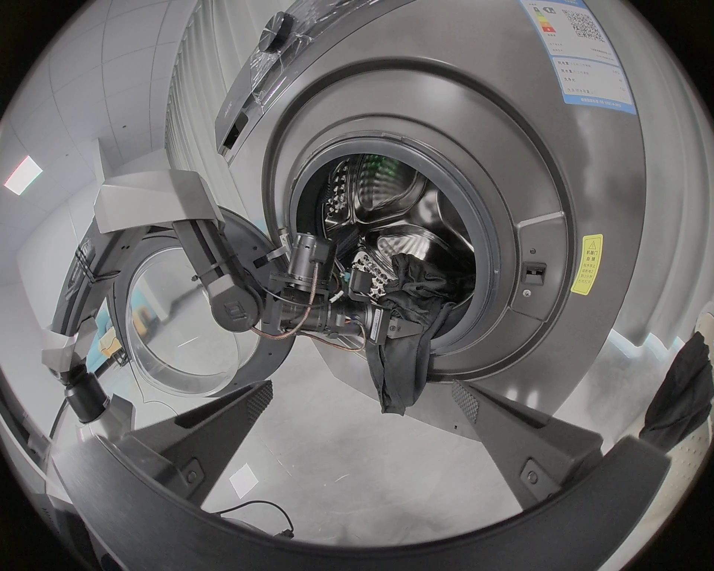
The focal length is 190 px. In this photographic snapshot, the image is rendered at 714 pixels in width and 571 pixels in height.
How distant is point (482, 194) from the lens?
0.137m

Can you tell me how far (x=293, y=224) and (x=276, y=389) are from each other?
2.264ft

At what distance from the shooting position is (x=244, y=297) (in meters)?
0.184

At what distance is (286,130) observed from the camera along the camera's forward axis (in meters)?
0.209

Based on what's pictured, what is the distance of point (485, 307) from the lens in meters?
0.185

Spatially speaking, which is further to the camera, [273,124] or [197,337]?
[197,337]

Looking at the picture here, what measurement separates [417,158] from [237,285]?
0.211 meters

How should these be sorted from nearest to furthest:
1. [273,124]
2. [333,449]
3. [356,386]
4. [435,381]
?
[273,124], [435,381], [333,449], [356,386]

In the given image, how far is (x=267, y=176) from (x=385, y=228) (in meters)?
0.361

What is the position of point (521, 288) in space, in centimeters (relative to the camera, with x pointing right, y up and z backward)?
(15.7, -0.3, -15.1)

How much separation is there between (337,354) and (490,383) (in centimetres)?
37.2

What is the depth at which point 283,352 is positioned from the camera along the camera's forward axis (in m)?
0.419

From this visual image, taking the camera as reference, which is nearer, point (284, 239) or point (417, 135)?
point (417, 135)

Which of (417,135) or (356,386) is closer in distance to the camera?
(417,135)

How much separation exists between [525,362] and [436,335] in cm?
12.7

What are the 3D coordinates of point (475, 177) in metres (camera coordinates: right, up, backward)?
(0.098, 0.090, -0.133)

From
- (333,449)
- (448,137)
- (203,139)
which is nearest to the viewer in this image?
(448,137)

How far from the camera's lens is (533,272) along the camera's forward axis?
5.41 inches

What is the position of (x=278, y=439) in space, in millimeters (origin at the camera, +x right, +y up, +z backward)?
(-259, -504, -494)

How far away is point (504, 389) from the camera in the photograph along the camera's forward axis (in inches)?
8.48

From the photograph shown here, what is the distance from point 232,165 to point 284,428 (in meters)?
0.761

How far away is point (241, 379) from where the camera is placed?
1.238 feet

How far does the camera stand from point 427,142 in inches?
5.46
